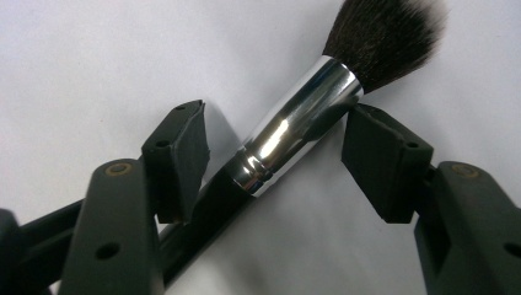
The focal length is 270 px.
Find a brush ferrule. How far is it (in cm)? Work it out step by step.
Location: (326, 92)
Edge pixels: (236, 182), (348, 70)
Apparent size = sqrt((348 - 236)^2 + (182 - 70)^2) = 158 px
Real size ≈ 5.2 cm
Distance = focal length * real size / apparent size = 270 * 5.2 / 158 = 8.9 cm
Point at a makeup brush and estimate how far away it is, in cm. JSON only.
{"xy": [386, 32], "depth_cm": 8.0}
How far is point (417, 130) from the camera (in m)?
0.106
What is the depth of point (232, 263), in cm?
10.8
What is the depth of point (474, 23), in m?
0.104
